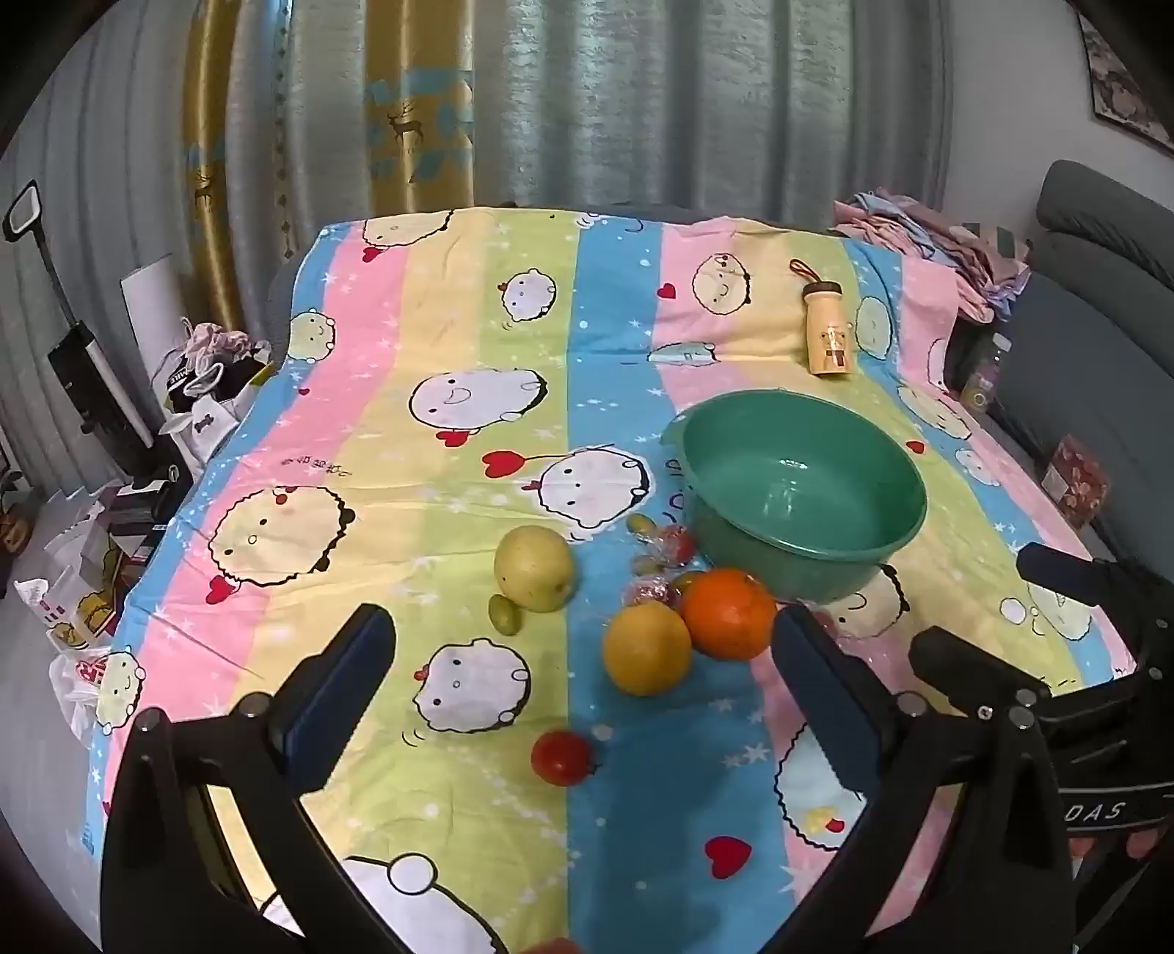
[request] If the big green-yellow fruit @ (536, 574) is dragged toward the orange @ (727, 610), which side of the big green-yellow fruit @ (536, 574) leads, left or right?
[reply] Right
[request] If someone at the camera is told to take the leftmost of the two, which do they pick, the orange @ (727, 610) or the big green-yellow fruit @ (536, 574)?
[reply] The big green-yellow fruit
